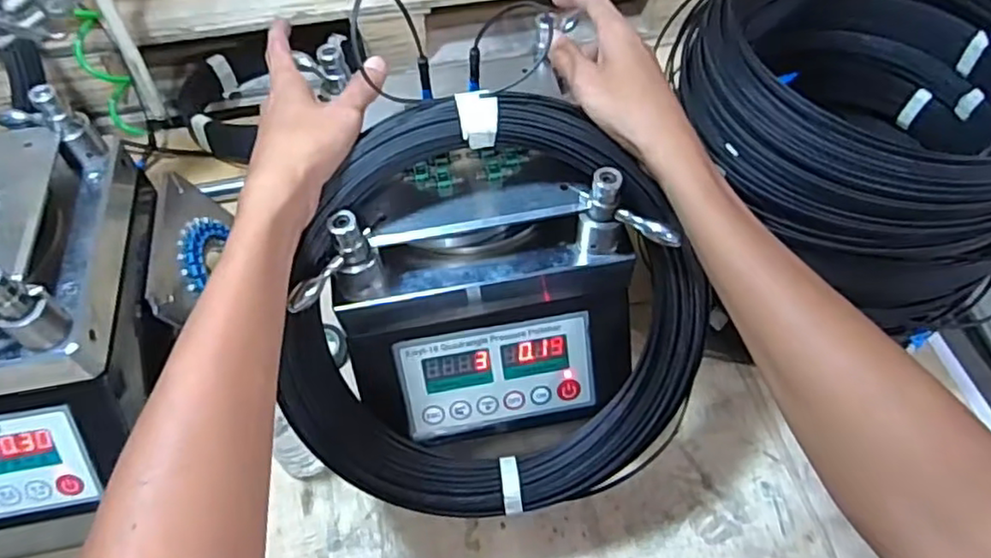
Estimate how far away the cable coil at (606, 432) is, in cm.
47.3
